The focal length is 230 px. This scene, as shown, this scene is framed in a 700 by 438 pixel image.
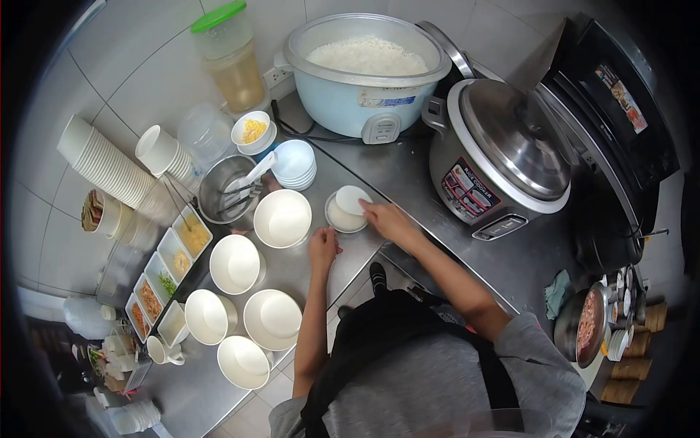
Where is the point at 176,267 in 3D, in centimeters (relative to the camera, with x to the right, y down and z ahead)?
(-48.9, 11.9, 45.3)

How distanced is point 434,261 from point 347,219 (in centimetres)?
22.9

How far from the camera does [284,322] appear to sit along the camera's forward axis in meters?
0.452

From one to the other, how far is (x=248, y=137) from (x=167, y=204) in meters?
0.286

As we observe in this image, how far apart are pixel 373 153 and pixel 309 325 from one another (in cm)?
51.1

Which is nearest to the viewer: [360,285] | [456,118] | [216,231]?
[456,118]

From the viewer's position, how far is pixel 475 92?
373mm

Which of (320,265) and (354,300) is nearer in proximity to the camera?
(320,265)

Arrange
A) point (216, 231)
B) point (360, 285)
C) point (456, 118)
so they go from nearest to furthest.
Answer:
1. point (456, 118)
2. point (216, 231)
3. point (360, 285)

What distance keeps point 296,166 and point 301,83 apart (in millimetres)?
246

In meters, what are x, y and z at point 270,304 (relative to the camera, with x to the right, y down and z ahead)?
(-0.197, 0.185, 0.460)

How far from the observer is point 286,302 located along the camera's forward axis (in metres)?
0.443

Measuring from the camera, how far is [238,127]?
47.9 cm

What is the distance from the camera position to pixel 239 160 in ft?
1.592

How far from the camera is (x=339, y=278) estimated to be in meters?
0.540

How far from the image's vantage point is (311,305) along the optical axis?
40.0 centimetres

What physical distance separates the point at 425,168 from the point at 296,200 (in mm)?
378

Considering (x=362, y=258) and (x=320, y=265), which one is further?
(x=362, y=258)

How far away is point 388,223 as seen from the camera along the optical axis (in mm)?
425

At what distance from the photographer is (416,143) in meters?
0.640

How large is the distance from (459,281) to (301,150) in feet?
1.464

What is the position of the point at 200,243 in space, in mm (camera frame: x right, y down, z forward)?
(-392, 51, 459)
